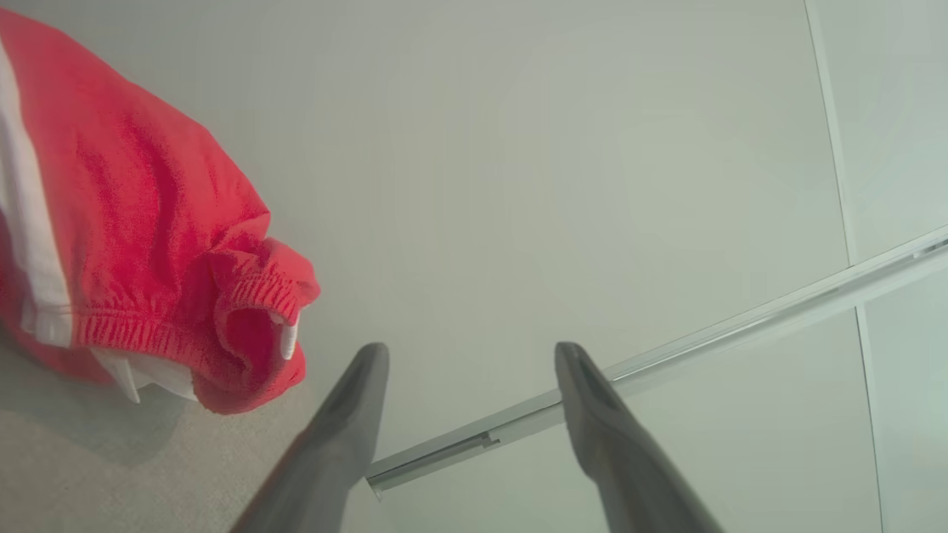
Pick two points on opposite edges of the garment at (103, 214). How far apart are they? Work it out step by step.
True span ≈ 13.0 cm
Edge pixels: (23, 346), (169, 106)
Span in the image = √((169 - 23)² + (346 - 106)²) = 281 px
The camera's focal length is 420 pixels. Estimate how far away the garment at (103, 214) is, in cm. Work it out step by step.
Depth = focal length · true span / span in the image = 420 · 13.0 / 281 = 19.4 cm
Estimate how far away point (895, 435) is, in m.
0.807
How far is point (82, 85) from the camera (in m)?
0.176
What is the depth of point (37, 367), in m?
0.177
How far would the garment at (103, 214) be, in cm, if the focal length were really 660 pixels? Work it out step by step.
Depth = focal length · true span / span in the image = 660 · 13.0 / 281 = 30.5 cm
